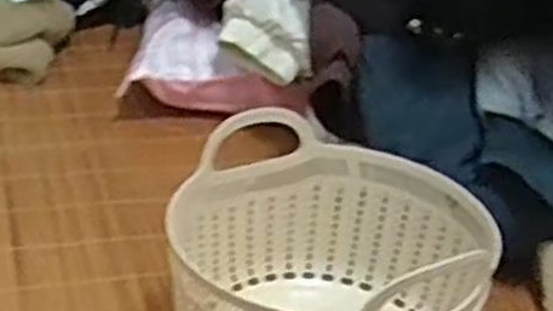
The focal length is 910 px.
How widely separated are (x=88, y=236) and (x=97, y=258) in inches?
1.42

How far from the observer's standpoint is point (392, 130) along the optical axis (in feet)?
2.611

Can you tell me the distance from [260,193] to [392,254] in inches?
4.74

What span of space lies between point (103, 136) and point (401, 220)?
374mm

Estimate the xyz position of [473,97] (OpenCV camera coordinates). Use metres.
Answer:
(0.165, -0.048, 0.770)

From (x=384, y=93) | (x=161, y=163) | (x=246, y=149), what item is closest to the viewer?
(x=246, y=149)

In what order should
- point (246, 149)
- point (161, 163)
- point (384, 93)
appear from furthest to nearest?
point (161, 163), point (384, 93), point (246, 149)

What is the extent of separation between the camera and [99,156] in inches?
36.57

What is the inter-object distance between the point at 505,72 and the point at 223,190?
0.835 feet

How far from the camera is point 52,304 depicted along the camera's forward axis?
2.350ft

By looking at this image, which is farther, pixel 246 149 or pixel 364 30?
pixel 364 30

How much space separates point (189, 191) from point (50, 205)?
9.37 inches

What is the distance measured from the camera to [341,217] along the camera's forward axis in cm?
75.2

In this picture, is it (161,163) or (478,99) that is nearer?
(478,99)

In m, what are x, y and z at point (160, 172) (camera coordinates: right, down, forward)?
(-0.116, 0.017, 0.903)

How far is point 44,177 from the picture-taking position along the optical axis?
889mm

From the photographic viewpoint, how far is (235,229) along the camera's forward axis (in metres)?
0.725

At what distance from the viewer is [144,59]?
986 mm

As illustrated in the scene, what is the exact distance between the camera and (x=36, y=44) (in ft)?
3.432

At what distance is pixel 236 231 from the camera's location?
0.727 meters

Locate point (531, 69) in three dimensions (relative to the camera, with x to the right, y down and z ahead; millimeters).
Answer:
(206, -69, 746)

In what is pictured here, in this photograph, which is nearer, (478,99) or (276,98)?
(478,99)

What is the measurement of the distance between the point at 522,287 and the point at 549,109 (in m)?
0.153
